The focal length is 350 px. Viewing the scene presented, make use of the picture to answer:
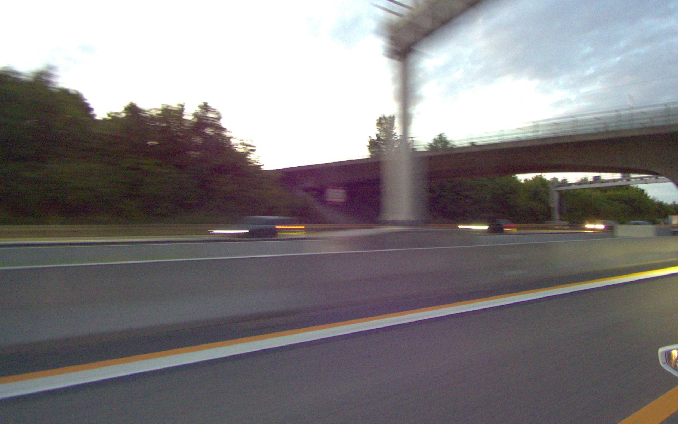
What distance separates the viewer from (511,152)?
29.3 m

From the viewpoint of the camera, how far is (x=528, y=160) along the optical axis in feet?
94.7

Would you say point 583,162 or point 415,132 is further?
point 583,162

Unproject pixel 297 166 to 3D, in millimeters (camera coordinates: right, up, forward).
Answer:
(-5219, 5442, 40900)

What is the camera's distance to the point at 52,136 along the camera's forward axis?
98.3 ft

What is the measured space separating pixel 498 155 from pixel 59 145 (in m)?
38.1

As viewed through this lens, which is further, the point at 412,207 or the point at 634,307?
the point at 412,207

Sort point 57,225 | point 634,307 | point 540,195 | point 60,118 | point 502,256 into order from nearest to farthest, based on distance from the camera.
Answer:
1. point 634,307
2. point 502,256
3. point 57,225
4. point 60,118
5. point 540,195

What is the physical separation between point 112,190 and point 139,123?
8.49 m

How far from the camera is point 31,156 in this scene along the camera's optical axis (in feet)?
89.0

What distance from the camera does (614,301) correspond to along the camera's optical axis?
615cm

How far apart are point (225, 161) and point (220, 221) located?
20.7 feet

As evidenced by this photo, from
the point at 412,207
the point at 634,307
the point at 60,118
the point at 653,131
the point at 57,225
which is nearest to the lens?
the point at 634,307

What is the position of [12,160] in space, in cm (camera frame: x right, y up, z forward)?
(-2637, 414, 2784)

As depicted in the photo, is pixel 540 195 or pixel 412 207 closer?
pixel 412 207

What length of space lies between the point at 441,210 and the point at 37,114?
45057 mm

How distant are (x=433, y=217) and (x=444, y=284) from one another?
4098 cm

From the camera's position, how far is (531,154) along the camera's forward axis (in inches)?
1131

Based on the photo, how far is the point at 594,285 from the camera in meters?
7.57

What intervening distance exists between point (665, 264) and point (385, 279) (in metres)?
10.8

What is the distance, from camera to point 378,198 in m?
46.9

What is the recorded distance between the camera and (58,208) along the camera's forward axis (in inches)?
1082

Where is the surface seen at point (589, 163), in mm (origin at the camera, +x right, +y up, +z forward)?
(18846, 3727, 26482)
